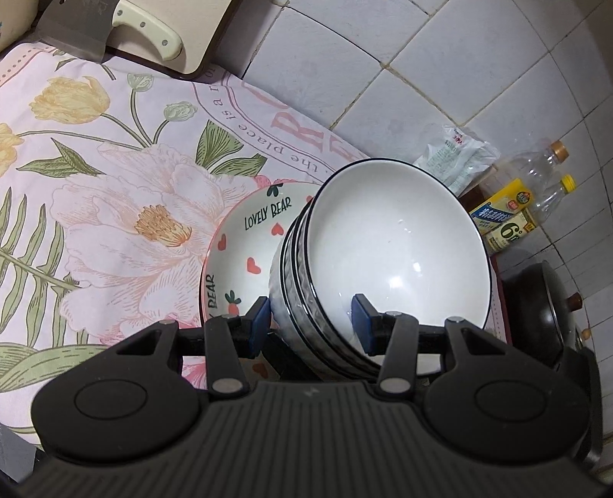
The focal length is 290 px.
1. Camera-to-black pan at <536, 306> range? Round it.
41cm
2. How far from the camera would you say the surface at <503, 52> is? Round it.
25cm
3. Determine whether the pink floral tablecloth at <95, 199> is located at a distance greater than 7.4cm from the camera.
yes
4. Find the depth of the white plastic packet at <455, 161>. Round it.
37cm
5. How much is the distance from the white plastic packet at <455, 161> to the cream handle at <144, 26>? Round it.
45cm
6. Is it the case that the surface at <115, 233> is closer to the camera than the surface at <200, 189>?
yes
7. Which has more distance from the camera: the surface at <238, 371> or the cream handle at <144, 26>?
the cream handle at <144, 26>
